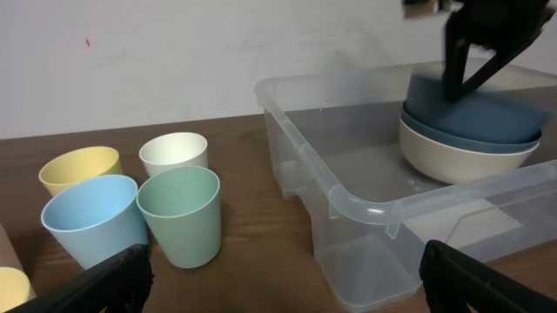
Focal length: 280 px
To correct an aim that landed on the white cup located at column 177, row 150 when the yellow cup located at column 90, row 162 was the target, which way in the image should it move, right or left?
Left
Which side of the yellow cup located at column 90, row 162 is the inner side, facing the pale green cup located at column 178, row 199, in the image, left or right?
Right
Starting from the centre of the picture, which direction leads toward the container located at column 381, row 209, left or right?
Right
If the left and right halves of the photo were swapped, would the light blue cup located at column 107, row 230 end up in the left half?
No
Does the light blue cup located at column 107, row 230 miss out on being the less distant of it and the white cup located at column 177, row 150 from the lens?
No
